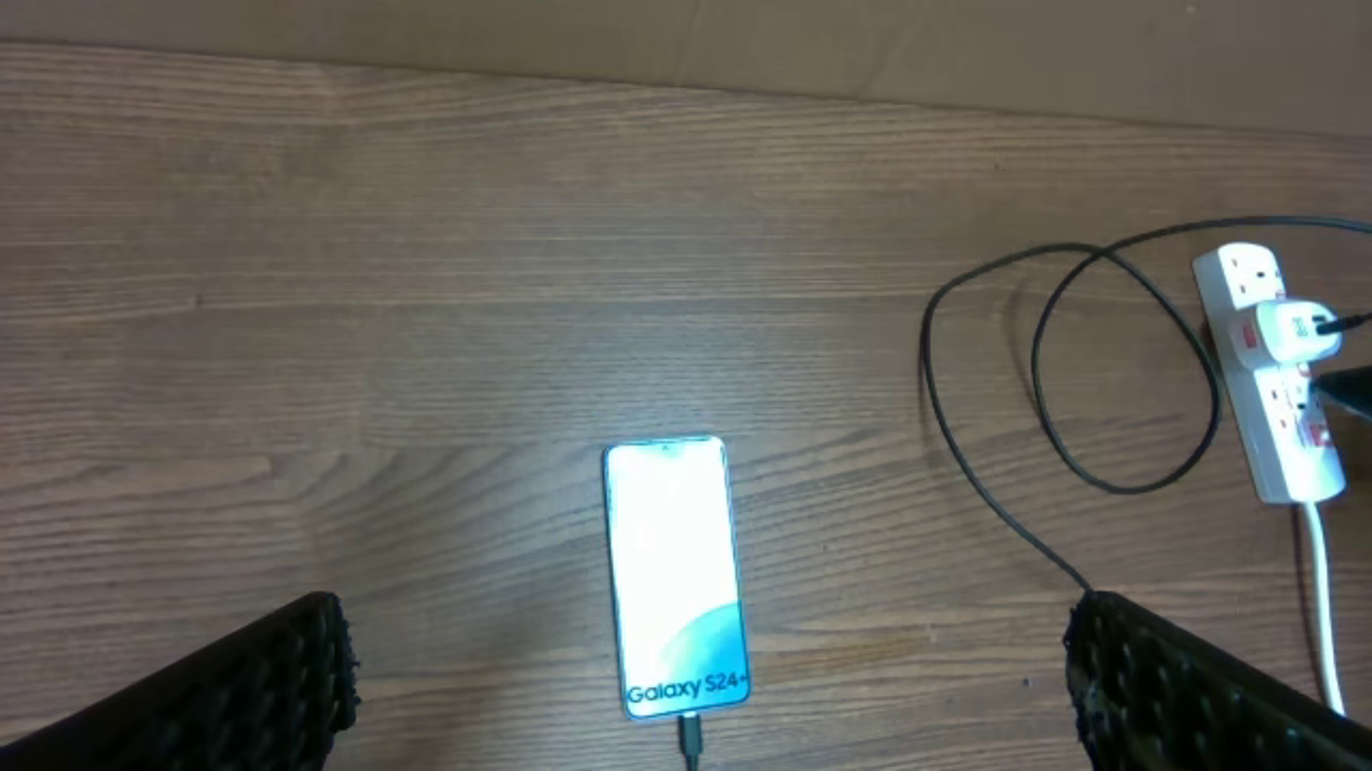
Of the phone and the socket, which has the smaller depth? phone
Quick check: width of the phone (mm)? 73
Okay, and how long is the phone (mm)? 157
